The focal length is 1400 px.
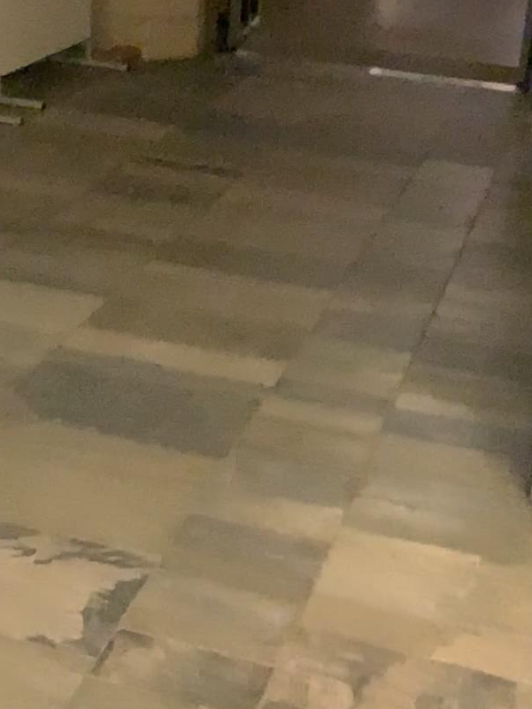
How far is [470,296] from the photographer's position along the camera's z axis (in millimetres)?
4273

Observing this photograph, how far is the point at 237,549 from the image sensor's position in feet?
9.50

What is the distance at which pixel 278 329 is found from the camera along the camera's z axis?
12.9 ft

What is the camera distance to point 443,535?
3.01m

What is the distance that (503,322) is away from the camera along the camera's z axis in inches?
162

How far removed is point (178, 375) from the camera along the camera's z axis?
142 inches

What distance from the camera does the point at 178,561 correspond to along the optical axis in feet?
9.30

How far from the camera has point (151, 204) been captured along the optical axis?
4.84 metres
